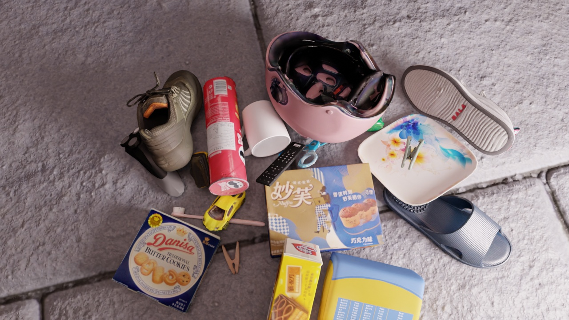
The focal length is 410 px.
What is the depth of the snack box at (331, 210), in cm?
76.8
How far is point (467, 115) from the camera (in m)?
0.796
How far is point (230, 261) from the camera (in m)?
0.747
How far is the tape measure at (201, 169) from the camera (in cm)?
78.8
